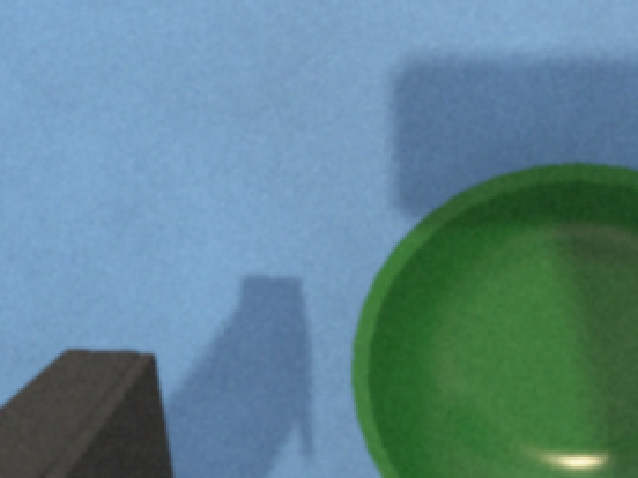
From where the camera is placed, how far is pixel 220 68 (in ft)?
0.469

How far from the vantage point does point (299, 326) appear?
0.502 ft

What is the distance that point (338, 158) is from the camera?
0.140m

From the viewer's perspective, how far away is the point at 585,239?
12.5cm

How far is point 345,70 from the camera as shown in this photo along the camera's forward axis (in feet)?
0.443

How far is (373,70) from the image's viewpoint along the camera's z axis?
5.25 inches

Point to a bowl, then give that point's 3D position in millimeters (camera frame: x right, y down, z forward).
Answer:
[585,377], at (51, 27, 132)

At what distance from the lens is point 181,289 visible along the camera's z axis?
0.159 m

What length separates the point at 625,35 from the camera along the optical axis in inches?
4.59
